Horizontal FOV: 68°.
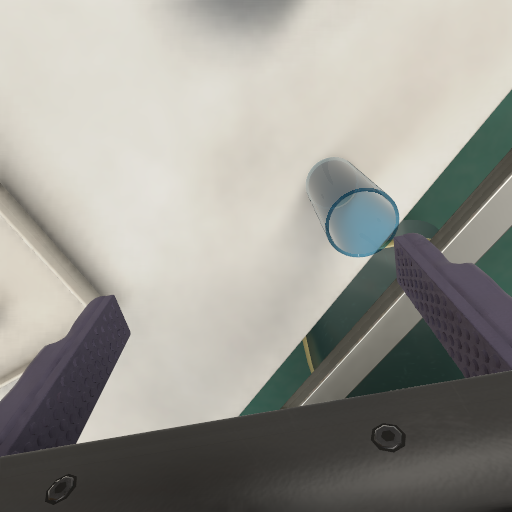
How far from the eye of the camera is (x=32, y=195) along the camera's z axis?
234 mm

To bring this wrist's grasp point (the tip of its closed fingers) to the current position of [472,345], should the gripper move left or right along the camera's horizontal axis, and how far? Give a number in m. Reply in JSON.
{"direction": "right", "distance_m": 0.053}

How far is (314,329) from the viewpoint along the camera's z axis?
31.99 inches

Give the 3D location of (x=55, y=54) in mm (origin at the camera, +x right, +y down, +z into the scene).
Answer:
(-107, -107, 202)

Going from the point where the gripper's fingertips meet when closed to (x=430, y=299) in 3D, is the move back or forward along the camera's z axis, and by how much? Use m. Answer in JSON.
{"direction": "back", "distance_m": 0.038}

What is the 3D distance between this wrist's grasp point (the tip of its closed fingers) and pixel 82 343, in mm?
65

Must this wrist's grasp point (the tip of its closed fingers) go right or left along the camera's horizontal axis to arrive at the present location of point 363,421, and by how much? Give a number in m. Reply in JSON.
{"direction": "right", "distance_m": 0.017}

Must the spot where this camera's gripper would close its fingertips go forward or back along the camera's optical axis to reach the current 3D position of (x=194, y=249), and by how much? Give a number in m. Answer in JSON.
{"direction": "forward", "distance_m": 0.097}

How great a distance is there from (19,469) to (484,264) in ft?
4.135

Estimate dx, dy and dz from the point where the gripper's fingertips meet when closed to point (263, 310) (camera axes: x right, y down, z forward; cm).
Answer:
(0.6, 2.6, 11.6)

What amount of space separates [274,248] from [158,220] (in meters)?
0.076

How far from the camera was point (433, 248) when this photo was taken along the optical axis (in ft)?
0.418

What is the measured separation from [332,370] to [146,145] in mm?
193

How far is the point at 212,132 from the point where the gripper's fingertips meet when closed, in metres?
0.110

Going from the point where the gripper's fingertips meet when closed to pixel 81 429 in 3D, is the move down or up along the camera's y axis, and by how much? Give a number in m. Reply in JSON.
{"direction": "down", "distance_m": 0.039}

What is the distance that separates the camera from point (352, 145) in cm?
22.2

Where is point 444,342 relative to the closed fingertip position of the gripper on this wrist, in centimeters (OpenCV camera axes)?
(5.6, 1.3, -4.0)

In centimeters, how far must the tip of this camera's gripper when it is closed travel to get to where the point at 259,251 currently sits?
9.9

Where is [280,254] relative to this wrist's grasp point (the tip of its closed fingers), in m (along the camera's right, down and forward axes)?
(0.017, -0.014, 0.098)

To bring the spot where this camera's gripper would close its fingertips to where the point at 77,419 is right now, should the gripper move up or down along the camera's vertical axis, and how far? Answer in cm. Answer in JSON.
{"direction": "down", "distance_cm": 3.6}
